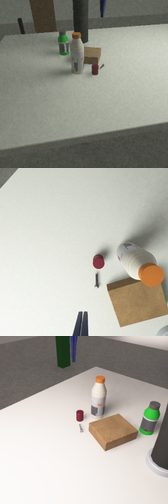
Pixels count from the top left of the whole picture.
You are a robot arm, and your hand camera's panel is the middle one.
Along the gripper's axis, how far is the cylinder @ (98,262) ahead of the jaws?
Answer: 173 mm
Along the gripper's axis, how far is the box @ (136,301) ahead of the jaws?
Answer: 170 mm
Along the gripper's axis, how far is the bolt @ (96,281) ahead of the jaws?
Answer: 199 mm
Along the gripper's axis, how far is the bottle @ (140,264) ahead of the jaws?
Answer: 77 mm
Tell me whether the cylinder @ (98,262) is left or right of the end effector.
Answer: right
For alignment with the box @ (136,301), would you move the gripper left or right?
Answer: right
